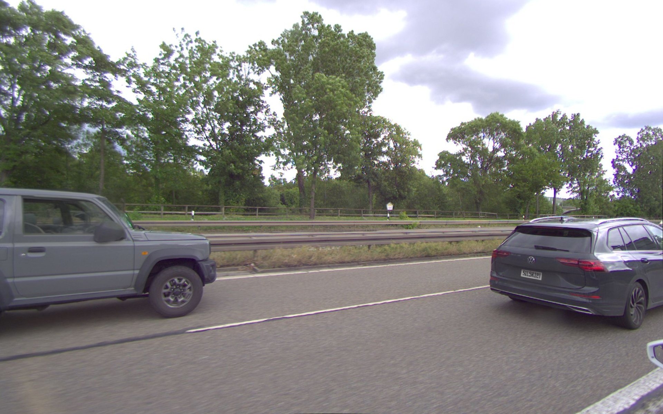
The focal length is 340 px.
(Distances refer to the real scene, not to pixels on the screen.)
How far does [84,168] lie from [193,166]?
8.93 metres

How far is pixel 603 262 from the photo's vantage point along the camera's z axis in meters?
4.28

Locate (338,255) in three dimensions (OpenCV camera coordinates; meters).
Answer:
(0.14, 1.31, 9.95)

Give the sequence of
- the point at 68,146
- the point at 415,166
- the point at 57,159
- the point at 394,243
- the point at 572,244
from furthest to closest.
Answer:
the point at 415,166 > the point at 68,146 > the point at 57,159 > the point at 394,243 > the point at 572,244

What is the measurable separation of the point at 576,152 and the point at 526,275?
6807 centimetres

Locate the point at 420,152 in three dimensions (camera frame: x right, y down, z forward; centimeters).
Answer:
(967, -615, 3814)

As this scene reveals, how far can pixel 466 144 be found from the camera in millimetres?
47243

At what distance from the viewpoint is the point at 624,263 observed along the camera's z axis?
14.6 feet

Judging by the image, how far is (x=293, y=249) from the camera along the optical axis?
9265mm

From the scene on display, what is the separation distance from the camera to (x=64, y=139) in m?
28.6

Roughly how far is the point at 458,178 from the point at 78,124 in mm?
42533

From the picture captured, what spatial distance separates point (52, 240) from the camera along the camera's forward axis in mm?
4107

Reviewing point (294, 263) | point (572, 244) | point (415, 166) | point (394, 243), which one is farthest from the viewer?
point (415, 166)

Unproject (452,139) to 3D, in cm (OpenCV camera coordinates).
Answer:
(1792, -1023, 5158)

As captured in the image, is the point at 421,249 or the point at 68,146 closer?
the point at 421,249

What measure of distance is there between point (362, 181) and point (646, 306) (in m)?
36.5

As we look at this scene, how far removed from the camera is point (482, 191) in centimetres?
4879

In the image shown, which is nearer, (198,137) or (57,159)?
(57,159)

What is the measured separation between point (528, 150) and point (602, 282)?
48.9m

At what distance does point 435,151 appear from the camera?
5425 centimetres

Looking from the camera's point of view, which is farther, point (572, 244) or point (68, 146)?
point (68, 146)

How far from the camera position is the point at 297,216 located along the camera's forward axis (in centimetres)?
2661

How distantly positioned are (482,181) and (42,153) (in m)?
48.9
